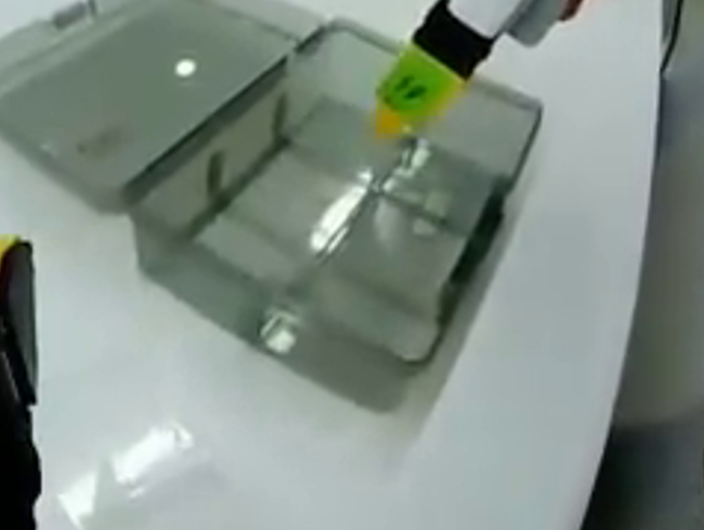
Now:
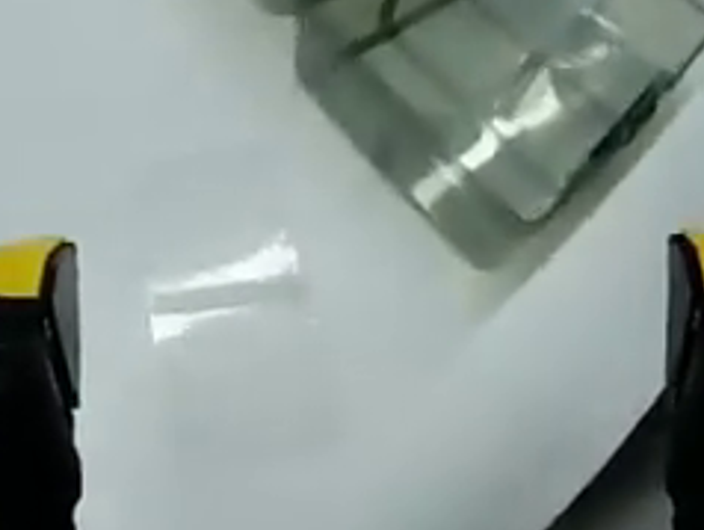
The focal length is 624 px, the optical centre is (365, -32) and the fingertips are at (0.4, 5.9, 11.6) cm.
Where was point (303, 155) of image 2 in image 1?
[168, 344]
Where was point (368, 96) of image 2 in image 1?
[217, 273]
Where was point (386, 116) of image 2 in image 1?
[240, 289]
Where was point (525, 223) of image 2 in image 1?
[410, 362]
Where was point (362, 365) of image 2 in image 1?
[297, 528]
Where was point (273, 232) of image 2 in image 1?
[162, 421]
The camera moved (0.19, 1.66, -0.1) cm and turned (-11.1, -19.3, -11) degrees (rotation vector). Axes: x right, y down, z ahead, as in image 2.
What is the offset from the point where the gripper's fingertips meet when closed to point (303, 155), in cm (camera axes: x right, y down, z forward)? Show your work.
In image 1: (168, 344)
Lens distortion: too large to triangulate
Depth ~ 22.1 cm
Right of the camera ~ -2.3 cm
Down from the camera ~ 6.9 cm
From the fingertips = (right, down, depth) - fingertips = (-2.3, 6.9, 22.1) - (0.4, 5.9, 11.6) = (-2.7, 1.0, 10.5) cm
Would closing now pinch that exact spot? no
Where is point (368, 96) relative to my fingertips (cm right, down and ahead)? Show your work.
In image 1: (217, 273)
Lens distortion: too large to triangulate
Depth ~ 20.1 cm
Right of the camera = (x - centre x) * depth / focal length = (368 - 365) * 20.1 / 624 = 0.1 cm
Down from the camera = (y - centre y) * depth / focal length = (96 - (-32)) * 20.1 / 624 = 4.1 cm
From the fingertips = (right, down, depth) - fingertips = (0.1, 4.1, 20.1) - (0.4, 5.9, 11.6) = (-0.3, -1.8, 8.5) cm
Would closing now pinch that exact spot? no
